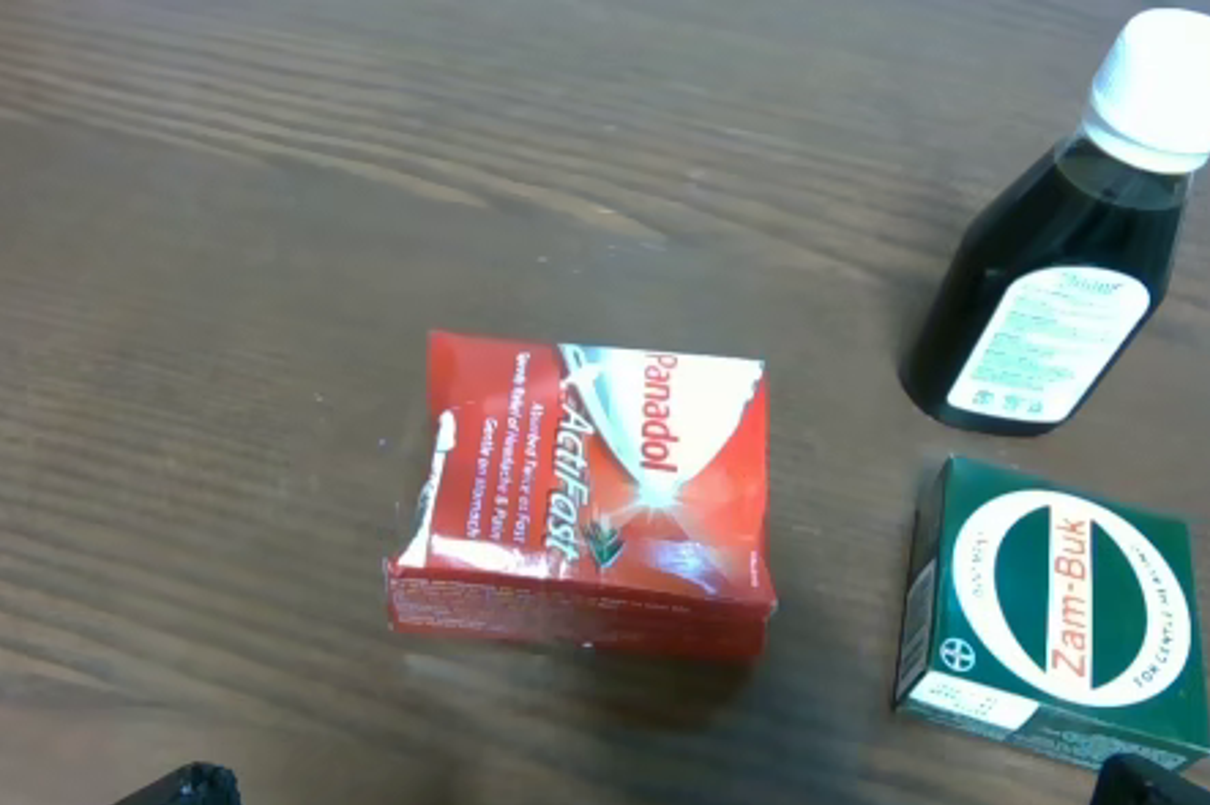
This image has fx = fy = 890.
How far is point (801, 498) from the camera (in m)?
0.243
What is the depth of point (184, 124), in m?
0.305
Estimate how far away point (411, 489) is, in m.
0.225
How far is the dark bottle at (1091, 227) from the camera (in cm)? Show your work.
Actual span: about 4.4 cm
Opposite edges: (1023, 175), (1166, 285)
Span in pixels = sqrt((1166 - 1023)^2 + (285 - 175)^2) = 180 px
Depth = focal length * actual span / span in pixels = 890 * 4.4 / 180 = 21.8 cm
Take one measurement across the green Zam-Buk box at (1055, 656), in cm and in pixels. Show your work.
Actual span: about 6.3 cm
Opposite edges: (1030, 747), (1100, 501)
Span in pixels = sqrt((1100 - 1030)^2 + (747 - 501)^2) = 256 px
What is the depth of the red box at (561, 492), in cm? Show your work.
Actual span: about 7.6 cm
Opposite edges: (426, 480), (764, 512)
Span in pixels = sqrt((764 - 426)^2 + (512 - 480)^2) = 340 px
Depth = focal length * actual span / span in pixels = 890 * 7.6 / 340 = 19.9 cm
